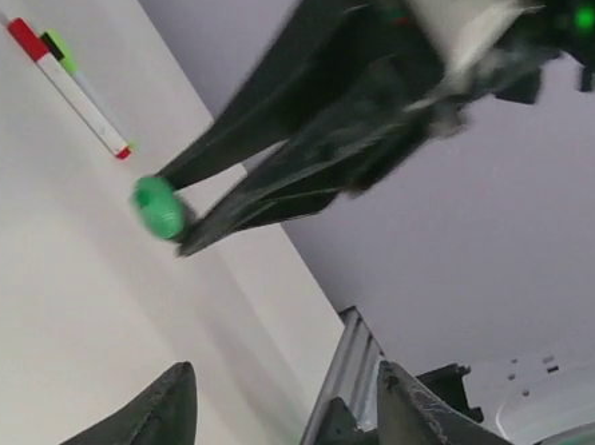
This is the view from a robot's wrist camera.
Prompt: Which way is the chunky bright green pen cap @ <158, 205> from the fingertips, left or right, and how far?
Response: For the chunky bright green pen cap @ <158, 205>: 2.0 in to the left.

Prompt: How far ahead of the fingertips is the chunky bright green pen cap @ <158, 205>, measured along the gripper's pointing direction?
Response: Around 3.6 in forward.

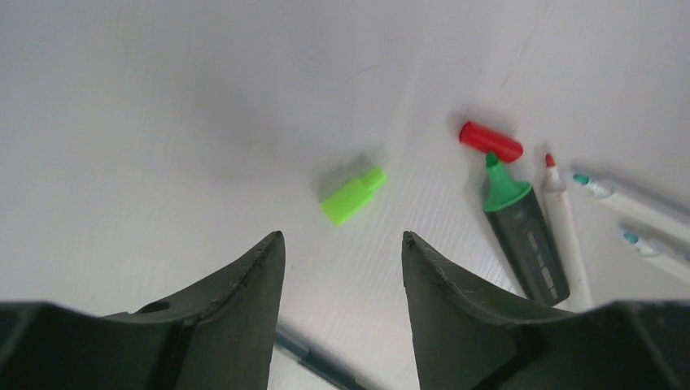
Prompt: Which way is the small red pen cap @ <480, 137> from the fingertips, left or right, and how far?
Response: For the small red pen cap @ <480, 137>: 2.7 in to the right.

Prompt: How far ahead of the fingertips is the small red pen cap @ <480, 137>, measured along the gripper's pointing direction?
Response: Around 2.0 in forward.

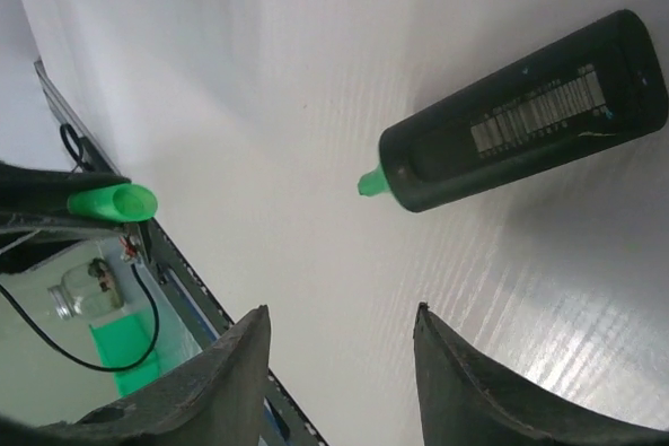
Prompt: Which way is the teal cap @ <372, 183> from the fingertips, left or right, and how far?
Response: For the teal cap @ <372, 183>: 0.4 in to the right.

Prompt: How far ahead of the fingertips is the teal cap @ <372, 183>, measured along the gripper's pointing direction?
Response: Around 1.4 in forward.

